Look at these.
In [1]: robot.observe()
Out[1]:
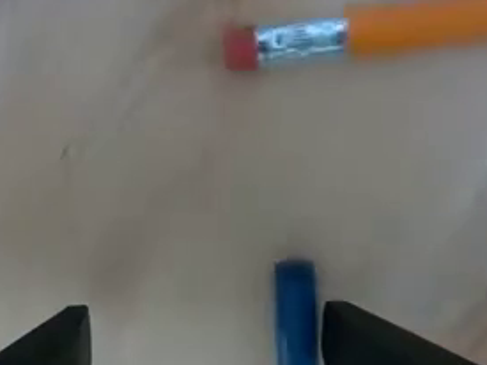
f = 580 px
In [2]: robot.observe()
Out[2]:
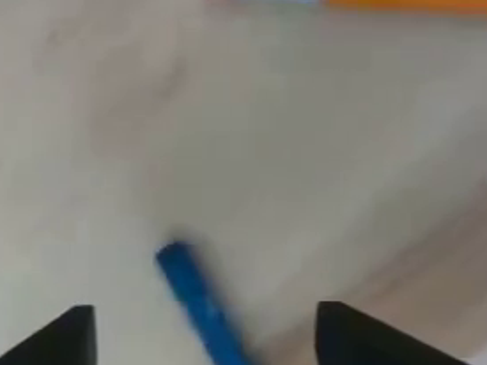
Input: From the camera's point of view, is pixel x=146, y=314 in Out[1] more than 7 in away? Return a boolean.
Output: false
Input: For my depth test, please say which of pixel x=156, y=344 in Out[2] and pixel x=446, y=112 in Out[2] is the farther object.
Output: pixel x=156, y=344 in Out[2]
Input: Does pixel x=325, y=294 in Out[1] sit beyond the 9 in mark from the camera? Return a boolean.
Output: false
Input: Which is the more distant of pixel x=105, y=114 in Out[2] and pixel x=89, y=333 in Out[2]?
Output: pixel x=105, y=114 in Out[2]
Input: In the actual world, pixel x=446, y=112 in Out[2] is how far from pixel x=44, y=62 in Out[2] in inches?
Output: 3 in
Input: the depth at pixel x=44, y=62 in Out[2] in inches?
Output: 4 in
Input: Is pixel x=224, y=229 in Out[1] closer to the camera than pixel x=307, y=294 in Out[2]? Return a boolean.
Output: true
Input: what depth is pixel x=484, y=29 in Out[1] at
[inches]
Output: 4 in
